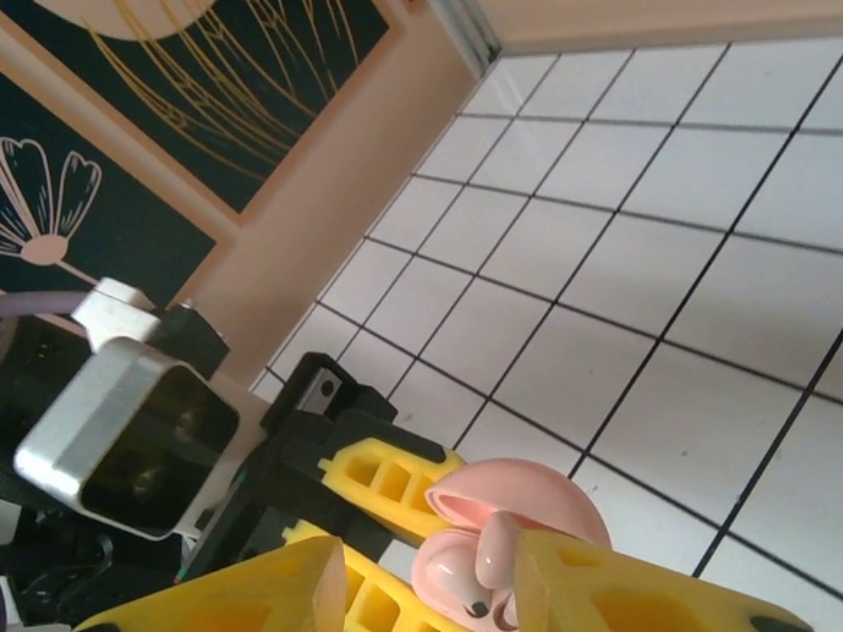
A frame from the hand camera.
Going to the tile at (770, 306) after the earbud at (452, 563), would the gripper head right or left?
Right
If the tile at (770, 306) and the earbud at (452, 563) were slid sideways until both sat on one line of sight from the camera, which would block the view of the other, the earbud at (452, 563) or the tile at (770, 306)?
The earbud
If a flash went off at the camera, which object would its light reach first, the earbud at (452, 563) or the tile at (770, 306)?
The earbud
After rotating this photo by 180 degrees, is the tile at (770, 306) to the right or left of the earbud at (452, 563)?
Left
